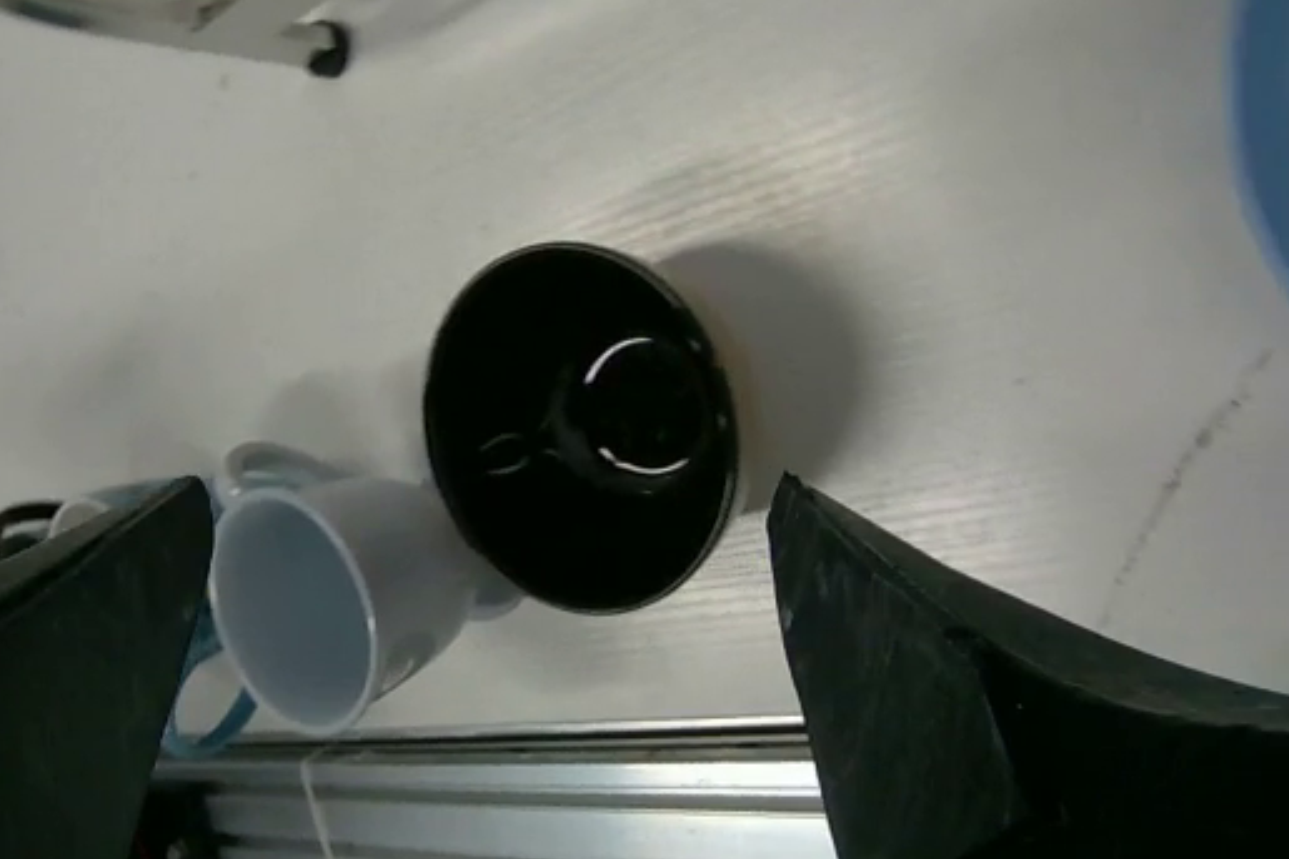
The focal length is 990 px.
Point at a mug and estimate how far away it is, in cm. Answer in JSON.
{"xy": [304, 582], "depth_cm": 37.1}
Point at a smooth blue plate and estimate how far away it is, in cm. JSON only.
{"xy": [1265, 131], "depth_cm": 22.2}
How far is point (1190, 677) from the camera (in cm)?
7.7
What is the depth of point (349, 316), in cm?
42.8
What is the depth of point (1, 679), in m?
0.09
